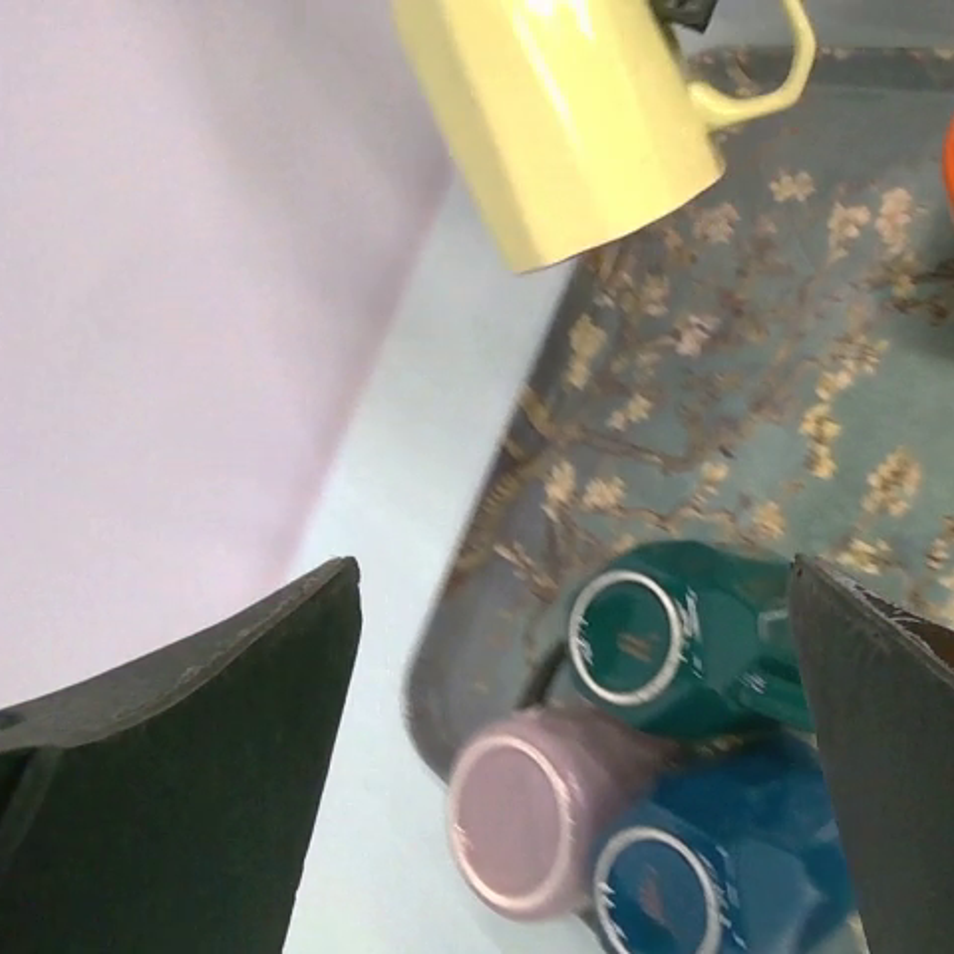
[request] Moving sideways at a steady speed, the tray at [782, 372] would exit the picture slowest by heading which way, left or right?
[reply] Left
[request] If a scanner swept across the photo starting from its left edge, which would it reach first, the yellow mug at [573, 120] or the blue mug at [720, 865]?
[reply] The yellow mug
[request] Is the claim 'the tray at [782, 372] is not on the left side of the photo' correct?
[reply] Yes
